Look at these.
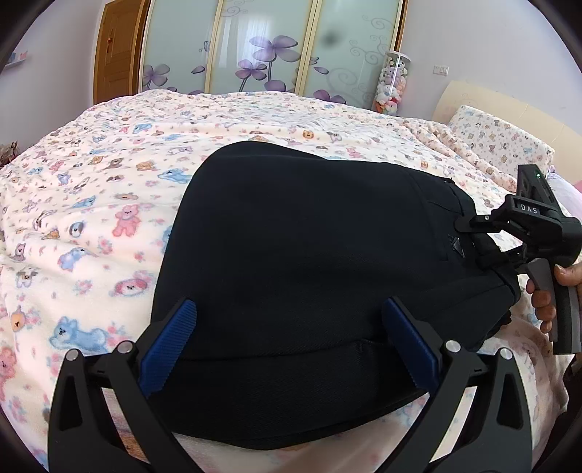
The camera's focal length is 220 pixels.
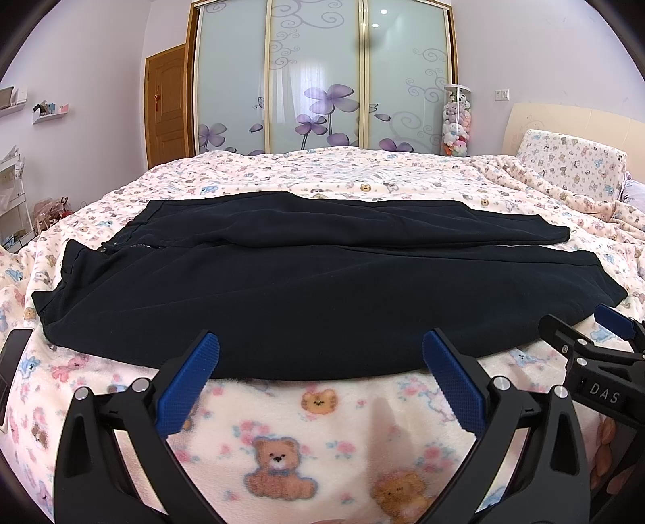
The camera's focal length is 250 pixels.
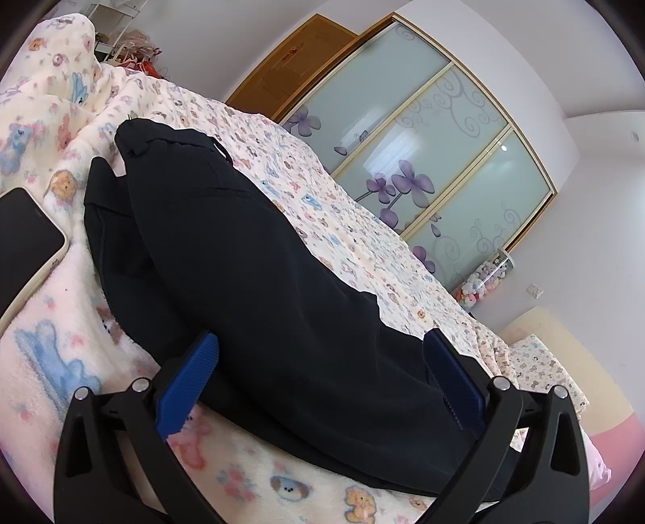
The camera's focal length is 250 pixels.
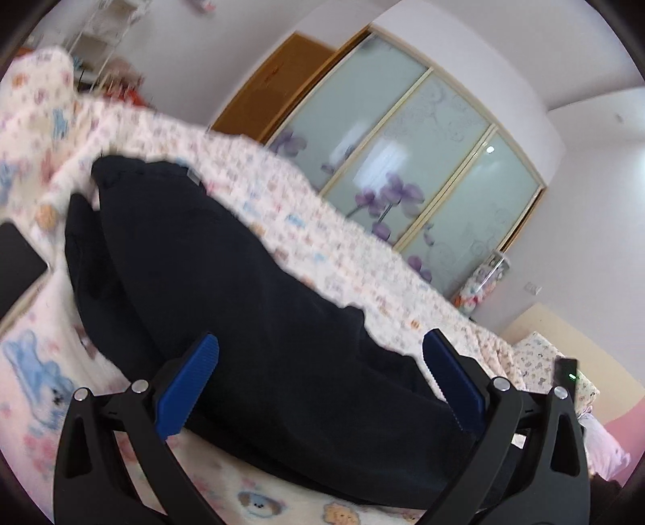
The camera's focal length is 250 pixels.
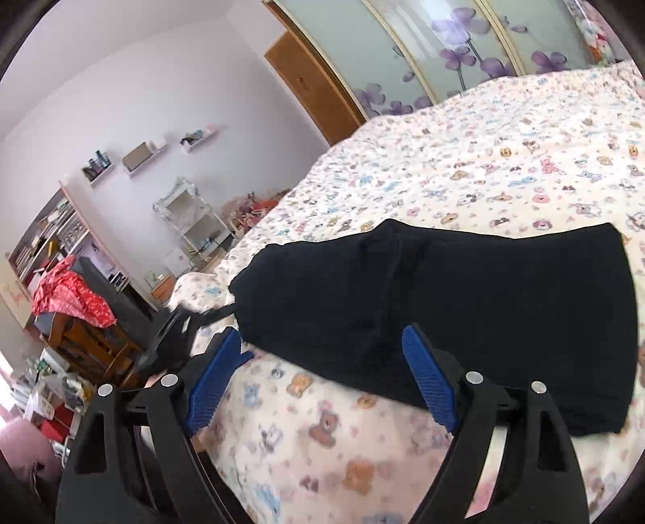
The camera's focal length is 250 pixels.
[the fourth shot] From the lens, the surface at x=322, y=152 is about 215 cm away.
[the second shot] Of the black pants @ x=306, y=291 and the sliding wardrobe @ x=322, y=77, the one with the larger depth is the sliding wardrobe.
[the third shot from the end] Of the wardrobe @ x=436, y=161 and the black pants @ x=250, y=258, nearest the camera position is the black pants.
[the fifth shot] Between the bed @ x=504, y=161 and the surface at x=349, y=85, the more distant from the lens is the surface at x=349, y=85.
